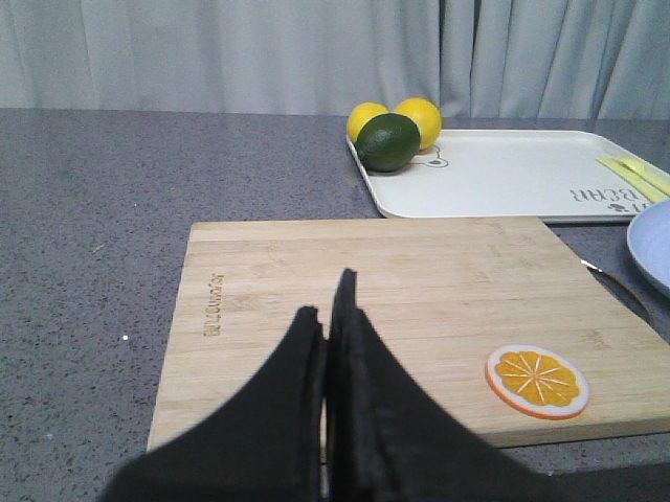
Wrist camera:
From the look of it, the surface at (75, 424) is 28.5 cm from the camera.
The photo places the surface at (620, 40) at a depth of 83.3 cm.
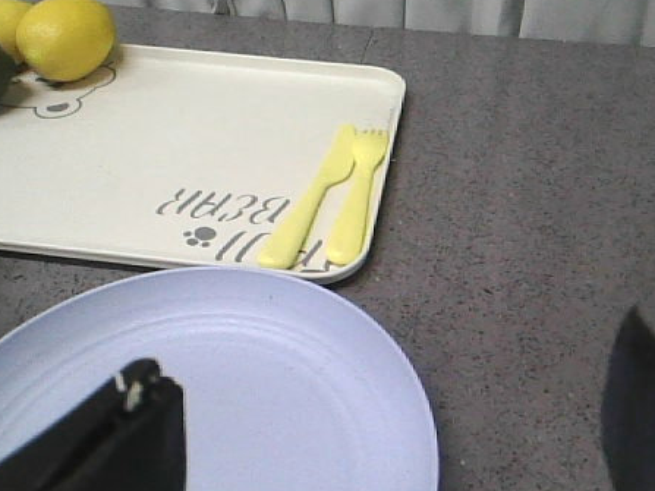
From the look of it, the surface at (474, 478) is 33.4 cm from the camera.
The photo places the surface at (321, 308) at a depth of 38.1 cm.
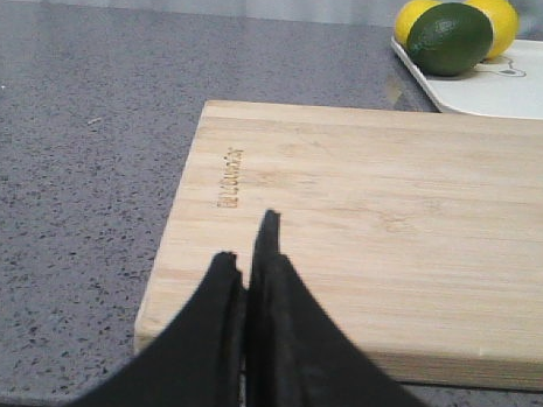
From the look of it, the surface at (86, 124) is 39.8 cm from the camera.
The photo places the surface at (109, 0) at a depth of 74.4 cm.
